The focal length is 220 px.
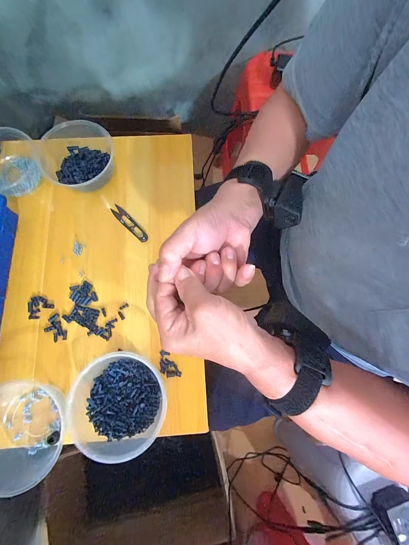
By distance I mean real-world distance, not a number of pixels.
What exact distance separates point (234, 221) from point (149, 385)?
0.297 m

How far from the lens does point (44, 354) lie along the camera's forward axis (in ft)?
1.271

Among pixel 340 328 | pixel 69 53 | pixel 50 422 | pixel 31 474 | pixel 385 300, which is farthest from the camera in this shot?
pixel 69 53

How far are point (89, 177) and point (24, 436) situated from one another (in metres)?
0.457

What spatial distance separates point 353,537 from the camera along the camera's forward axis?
0.530 metres

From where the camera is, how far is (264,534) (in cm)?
75.8

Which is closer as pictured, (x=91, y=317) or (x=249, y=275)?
(x=249, y=275)

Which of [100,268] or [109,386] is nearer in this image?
[109,386]

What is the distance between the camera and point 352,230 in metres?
0.225

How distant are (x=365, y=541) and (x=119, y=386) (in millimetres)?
687

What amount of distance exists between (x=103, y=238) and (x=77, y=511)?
84.3 cm

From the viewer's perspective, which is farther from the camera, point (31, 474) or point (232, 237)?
point (31, 474)

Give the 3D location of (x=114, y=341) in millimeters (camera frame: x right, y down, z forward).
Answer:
(-161, 124, 394)

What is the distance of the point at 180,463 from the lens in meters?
0.830

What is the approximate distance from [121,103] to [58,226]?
622 millimetres

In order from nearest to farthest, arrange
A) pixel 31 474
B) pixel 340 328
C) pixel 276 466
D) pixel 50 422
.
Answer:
pixel 340 328 < pixel 31 474 < pixel 50 422 < pixel 276 466

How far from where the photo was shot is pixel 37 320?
397mm

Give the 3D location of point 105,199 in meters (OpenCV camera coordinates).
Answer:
(-0.199, -0.147, 0.444)

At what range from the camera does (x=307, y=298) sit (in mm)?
307

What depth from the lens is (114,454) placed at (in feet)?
1.034

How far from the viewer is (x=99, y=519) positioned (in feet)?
2.165

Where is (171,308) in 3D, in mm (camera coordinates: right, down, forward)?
(-32, 34, 210)

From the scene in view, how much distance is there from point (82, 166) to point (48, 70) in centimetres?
52.9
